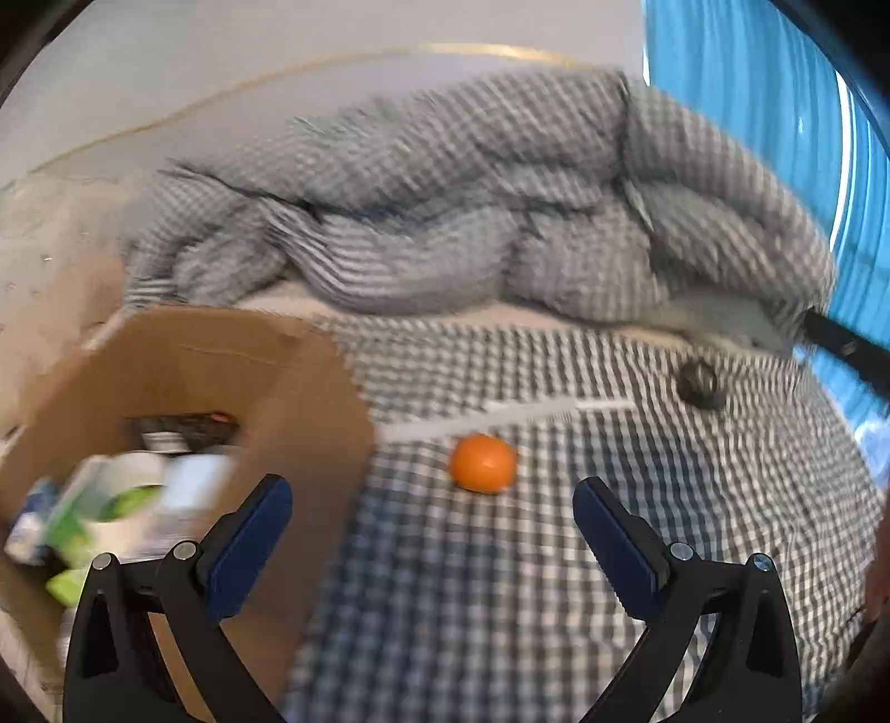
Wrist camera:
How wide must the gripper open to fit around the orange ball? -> ~2 inches
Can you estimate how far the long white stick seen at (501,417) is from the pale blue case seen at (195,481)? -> ~11 inches
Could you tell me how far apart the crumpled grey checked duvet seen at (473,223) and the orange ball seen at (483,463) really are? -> ~12 inches
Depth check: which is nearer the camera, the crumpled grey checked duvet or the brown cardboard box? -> the brown cardboard box
